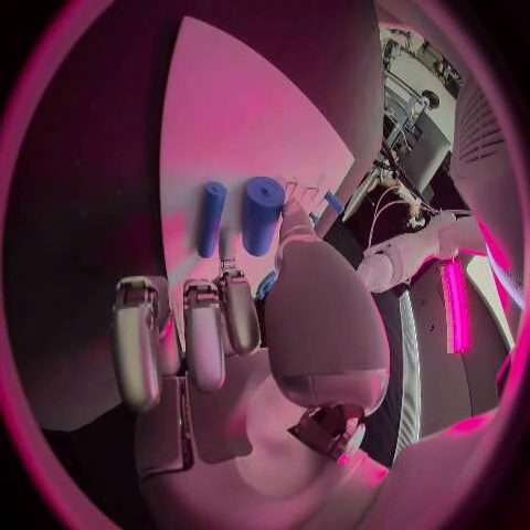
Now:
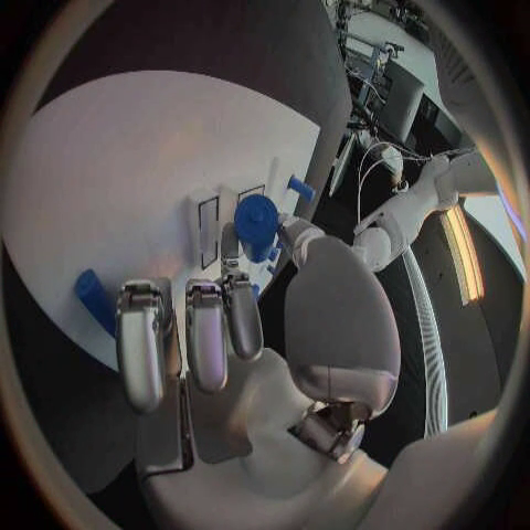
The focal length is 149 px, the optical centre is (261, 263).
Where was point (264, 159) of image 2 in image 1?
[317, 169]
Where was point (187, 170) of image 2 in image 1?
[283, 155]
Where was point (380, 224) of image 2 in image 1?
[386, 253]
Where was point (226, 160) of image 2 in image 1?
[301, 161]
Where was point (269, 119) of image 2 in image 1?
[328, 144]
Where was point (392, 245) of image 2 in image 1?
[393, 273]
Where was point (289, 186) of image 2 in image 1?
[325, 196]
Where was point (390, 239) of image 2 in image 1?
[392, 267]
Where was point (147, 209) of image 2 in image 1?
[257, 166]
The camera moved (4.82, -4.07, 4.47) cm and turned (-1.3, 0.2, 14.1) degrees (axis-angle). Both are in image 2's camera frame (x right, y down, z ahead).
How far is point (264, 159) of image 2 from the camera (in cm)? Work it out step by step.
Same point in image 1: (317, 169)
Lens distortion: too large to triangulate
Depth by eye ≈ 14.5 cm
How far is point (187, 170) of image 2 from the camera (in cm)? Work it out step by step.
Same point in image 1: (283, 155)
Lens distortion: too large to triangulate
Depth by eye ≈ 8.3 cm
